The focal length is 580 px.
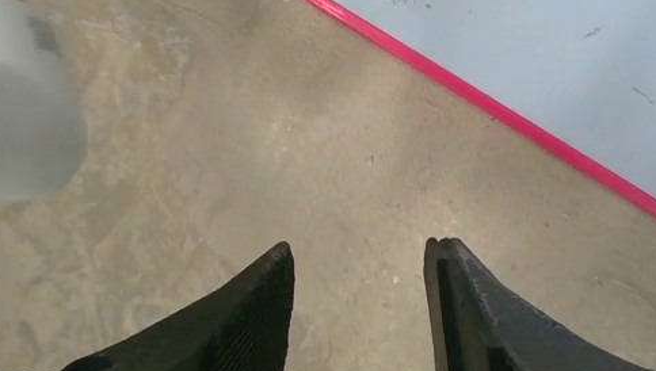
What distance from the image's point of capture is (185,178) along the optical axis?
26.8cm

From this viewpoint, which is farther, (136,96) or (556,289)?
(136,96)

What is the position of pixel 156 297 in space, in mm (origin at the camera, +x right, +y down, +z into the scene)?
(-79, 52, 288)

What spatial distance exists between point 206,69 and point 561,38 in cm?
14.5

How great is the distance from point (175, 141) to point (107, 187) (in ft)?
0.142

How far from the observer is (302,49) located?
0.235 meters

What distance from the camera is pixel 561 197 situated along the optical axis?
8.45 inches

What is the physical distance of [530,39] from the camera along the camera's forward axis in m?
0.204

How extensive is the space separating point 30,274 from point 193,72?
139 millimetres

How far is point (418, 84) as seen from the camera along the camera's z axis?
223mm

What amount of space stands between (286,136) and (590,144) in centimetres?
12.1

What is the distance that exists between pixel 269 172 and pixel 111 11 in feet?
0.321

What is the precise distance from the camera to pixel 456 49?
214mm

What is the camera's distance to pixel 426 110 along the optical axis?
0.737ft

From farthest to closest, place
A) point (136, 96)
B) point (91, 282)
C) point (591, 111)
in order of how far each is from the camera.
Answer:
point (91, 282) → point (136, 96) → point (591, 111)

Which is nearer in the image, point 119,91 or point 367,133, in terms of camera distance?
point 367,133

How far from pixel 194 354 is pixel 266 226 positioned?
0.582 feet

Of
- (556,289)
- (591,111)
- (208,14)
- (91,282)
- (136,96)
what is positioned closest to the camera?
(591,111)

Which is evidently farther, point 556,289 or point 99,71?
point 99,71

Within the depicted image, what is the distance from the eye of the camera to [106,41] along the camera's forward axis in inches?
10.42

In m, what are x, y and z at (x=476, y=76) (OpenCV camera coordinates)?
(0.056, -0.041, 0.214)

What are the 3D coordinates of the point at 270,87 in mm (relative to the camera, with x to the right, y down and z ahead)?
(-23, -41, 244)

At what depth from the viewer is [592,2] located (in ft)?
0.635
